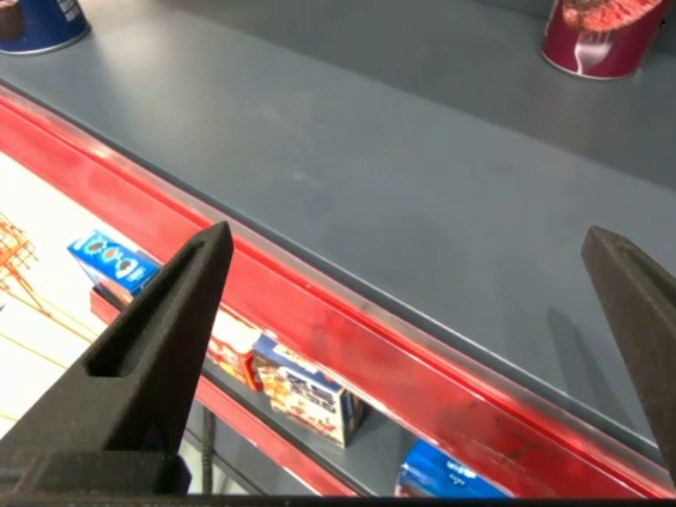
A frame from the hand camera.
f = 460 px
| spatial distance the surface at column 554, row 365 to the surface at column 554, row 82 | 22.2 cm |
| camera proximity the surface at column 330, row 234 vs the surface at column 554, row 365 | The surface at column 554, row 365 |
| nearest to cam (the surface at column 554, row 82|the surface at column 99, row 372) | The surface at column 99, row 372 |
